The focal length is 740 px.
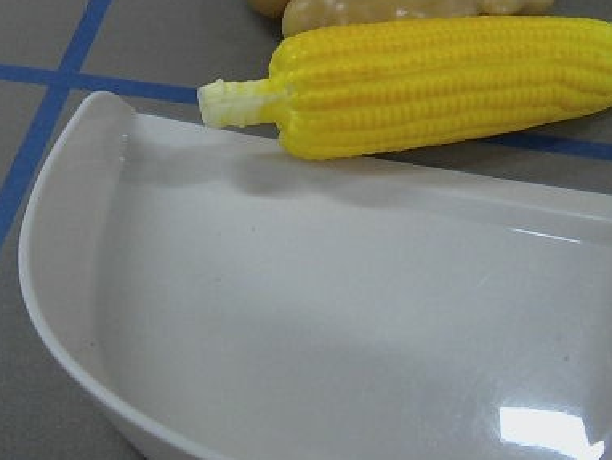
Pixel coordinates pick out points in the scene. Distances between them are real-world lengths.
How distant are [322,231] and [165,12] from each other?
14.8 cm

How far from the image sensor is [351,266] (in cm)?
27.5

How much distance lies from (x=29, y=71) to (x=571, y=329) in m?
0.248

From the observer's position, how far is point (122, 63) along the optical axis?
334 mm

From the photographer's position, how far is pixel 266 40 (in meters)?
0.349

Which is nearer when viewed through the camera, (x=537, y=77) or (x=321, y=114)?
(x=321, y=114)

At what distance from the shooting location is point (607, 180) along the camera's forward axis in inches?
12.28

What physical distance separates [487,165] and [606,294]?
0.231 feet

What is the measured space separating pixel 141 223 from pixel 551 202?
15.9cm

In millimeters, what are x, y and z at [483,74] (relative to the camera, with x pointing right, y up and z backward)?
(67, 59, -285)

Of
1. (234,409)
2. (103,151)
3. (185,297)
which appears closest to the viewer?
(234,409)

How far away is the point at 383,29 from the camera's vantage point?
0.285 metres

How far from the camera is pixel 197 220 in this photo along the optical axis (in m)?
0.281

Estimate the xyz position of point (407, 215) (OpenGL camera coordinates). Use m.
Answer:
(0.039, 0.006, -0.289)

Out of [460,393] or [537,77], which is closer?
[460,393]

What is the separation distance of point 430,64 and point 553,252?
8.4cm

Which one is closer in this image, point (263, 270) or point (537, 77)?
point (263, 270)

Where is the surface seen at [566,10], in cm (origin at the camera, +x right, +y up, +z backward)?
(12.9, 10.9, -37.6)

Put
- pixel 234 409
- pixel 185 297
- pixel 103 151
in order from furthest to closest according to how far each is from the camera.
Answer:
pixel 103 151
pixel 185 297
pixel 234 409

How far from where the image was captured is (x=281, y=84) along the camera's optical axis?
276mm

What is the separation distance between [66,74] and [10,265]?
101 millimetres

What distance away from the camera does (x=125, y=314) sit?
257mm

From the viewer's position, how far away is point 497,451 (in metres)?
0.239
